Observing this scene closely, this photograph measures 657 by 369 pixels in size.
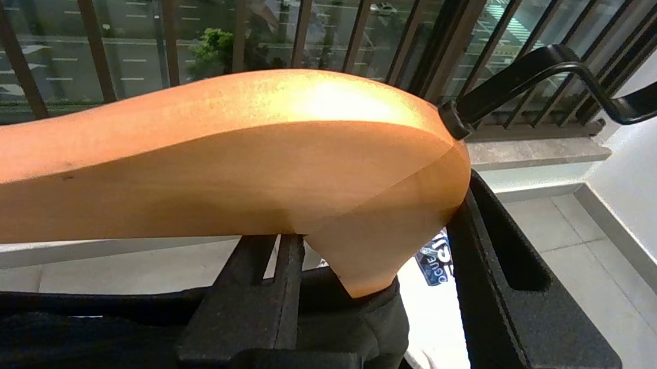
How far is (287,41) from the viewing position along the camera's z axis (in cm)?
84.6

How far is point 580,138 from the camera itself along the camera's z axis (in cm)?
145.3

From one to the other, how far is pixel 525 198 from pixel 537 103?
43.7cm

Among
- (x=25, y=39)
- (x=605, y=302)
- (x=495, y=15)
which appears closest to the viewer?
(x=25, y=39)

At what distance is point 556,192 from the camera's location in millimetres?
1581

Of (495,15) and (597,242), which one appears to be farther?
(597,242)

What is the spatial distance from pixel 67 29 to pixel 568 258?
165.2 centimetres

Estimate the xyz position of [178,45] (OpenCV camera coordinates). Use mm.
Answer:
(-297, -276, 779)

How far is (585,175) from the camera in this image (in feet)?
5.085

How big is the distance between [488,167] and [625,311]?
738 mm

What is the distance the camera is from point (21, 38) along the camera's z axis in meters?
0.689

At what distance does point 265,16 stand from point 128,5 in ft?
0.810

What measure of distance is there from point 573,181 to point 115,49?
164.2 cm

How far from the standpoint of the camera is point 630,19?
3.654 feet

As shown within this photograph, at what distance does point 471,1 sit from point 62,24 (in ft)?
2.731

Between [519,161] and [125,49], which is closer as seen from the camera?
[125,49]

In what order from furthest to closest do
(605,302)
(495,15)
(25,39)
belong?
(605,302) → (495,15) → (25,39)

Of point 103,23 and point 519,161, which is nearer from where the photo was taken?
point 103,23

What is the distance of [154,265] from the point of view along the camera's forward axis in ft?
3.551

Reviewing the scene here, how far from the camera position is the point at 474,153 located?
4.038 ft

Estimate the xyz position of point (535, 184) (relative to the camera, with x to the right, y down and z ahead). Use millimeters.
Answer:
(799, 0, 1459)

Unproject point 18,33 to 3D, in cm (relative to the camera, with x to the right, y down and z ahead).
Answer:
(-53.1, -25.9, 68.1)

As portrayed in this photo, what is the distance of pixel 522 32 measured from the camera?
39.93 inches
